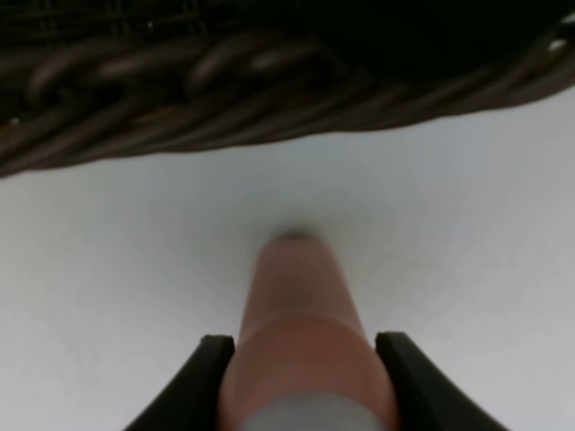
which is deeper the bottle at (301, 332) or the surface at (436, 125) surface at (436, 125)
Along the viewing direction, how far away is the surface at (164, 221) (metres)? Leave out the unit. 0.174
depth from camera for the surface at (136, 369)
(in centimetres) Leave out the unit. 17.9
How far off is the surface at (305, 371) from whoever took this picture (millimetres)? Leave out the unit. 90
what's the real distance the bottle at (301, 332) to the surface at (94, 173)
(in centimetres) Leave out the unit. 10.2
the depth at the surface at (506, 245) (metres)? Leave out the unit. 0.179
